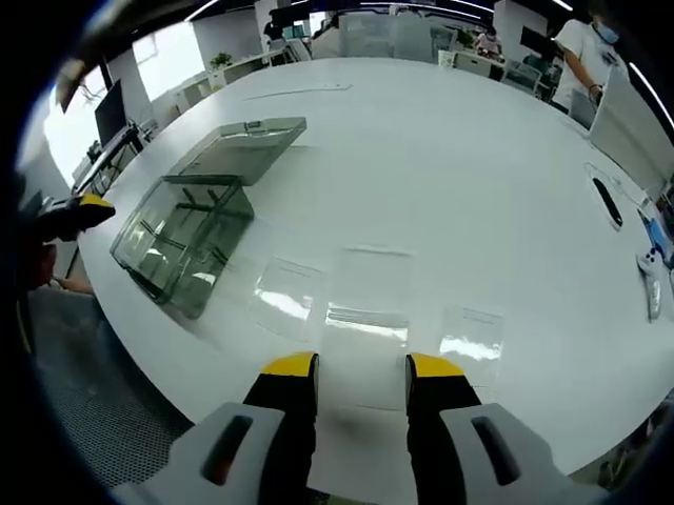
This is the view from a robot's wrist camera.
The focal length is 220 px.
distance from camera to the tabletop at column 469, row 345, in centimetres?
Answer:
12.3
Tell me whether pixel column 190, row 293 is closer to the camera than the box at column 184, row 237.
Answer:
yes
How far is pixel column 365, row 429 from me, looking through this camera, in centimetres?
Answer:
10.2
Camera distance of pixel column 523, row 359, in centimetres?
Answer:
11.1
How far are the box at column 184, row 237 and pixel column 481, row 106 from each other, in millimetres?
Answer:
574
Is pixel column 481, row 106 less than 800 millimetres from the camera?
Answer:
yes
